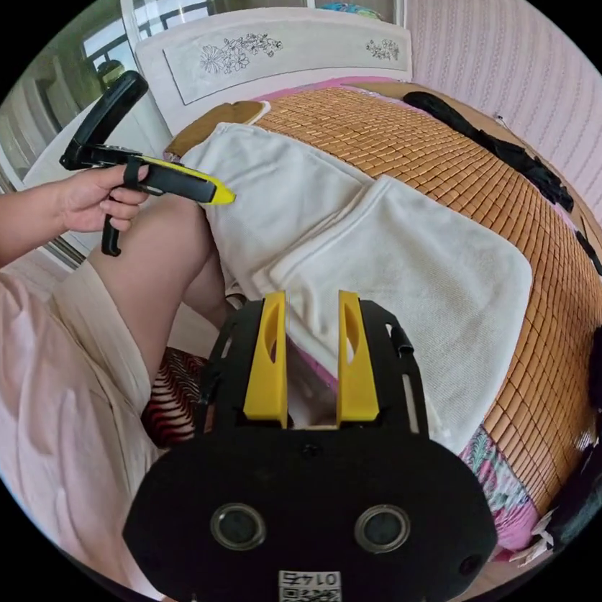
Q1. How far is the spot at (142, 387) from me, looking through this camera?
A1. 228 millimetres.

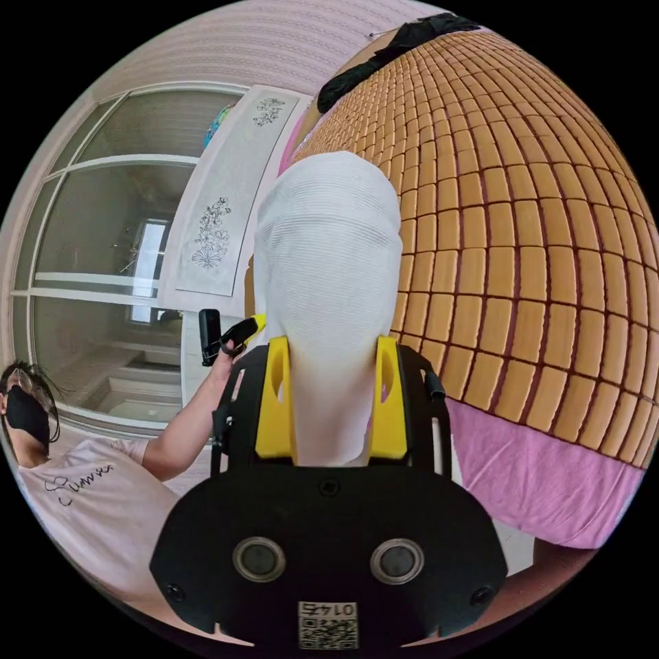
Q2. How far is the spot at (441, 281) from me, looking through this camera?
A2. 149 millimetres.

